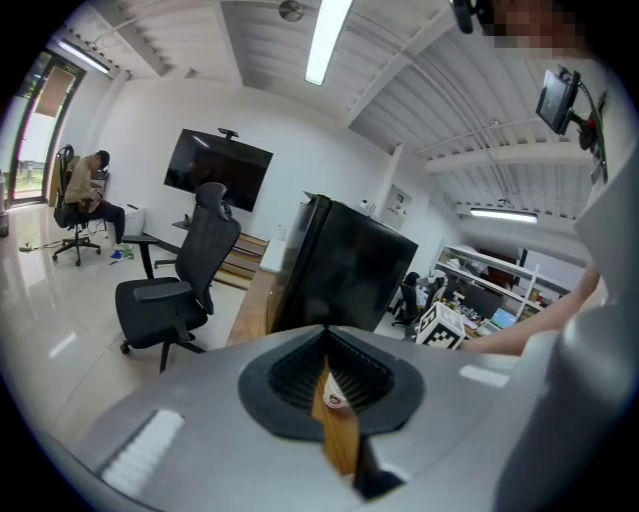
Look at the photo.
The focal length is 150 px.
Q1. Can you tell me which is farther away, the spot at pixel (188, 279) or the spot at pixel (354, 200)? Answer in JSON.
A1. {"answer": "spot at pixel (354, 200)"}

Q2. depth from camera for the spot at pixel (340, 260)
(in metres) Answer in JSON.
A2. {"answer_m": 0.401}

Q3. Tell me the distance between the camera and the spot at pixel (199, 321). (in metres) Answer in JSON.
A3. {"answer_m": 0.672}

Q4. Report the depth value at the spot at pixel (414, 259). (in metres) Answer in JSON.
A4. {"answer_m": 2.633}

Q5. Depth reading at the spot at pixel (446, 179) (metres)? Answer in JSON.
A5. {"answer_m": 2.209}

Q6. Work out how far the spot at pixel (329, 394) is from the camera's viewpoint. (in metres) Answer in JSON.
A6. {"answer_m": 0.283}

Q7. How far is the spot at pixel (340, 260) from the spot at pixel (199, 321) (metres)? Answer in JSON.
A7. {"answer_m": 0.872}

